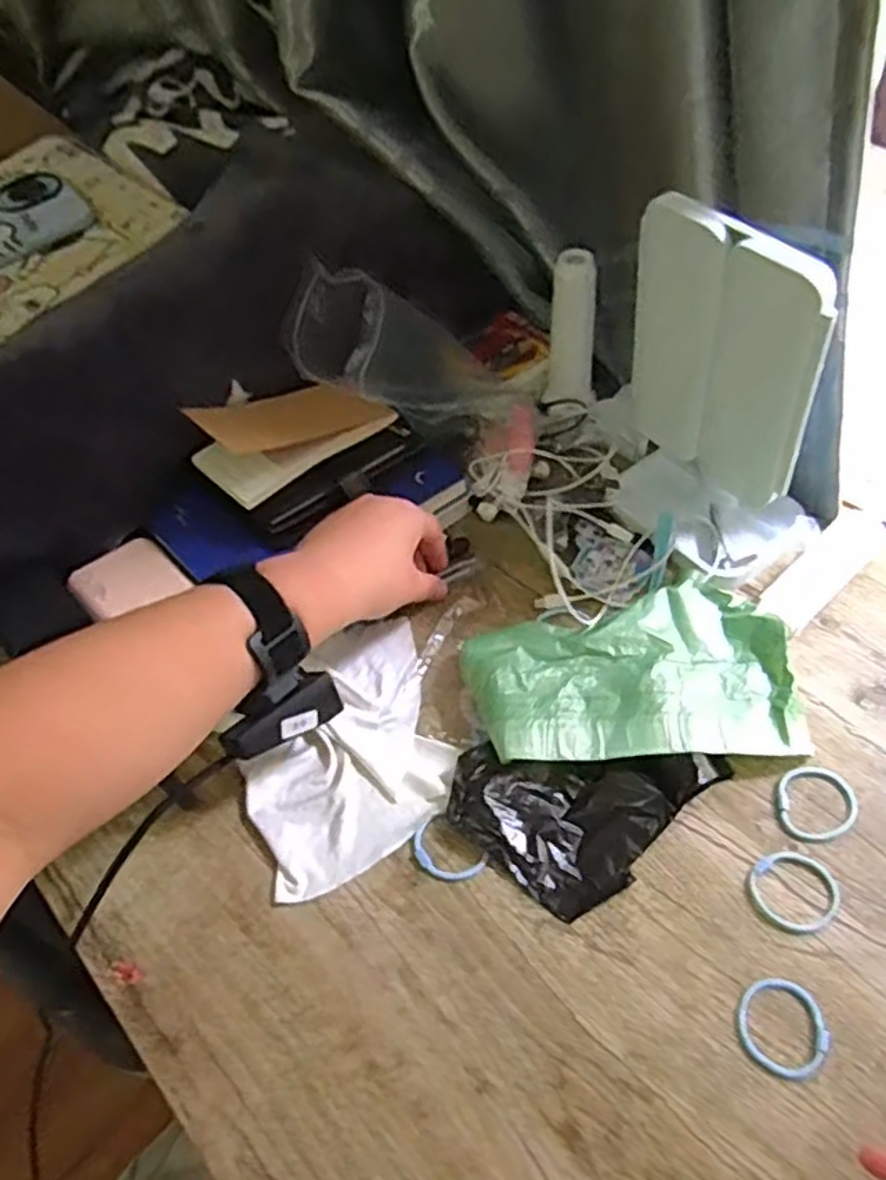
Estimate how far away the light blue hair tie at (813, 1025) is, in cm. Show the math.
Edges: (784, 979), (784, 1081)
Physical span ≈ 5.4 cm
Span in the image = 1081 − 979 = 102 px
Focal length ≈ 810 px
Depth = focal length × physical span ÷ span in the image = 810 × 5.4 ÷ 102 = 42.9 cm
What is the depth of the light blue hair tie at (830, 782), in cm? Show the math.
Edges: (773, 805), (858, 805)
Physical span ≈ 5.3 cm
Span in the image = 858 − 773 = 85 px
Depth = focal length × physical span ÷ span in the image = 810 × 5.3 ÷ 85 = 50.5 cm
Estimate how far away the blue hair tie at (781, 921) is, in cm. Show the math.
Edges: (745, 891), (841, 891)
Physical span ≈ 5.6 cm
Span in the image = 841 − 745 = 96 px
Depth = focal length × physical span ÷ span in the image = 810 × 5.6 ÷ 96 = 47.2 cm
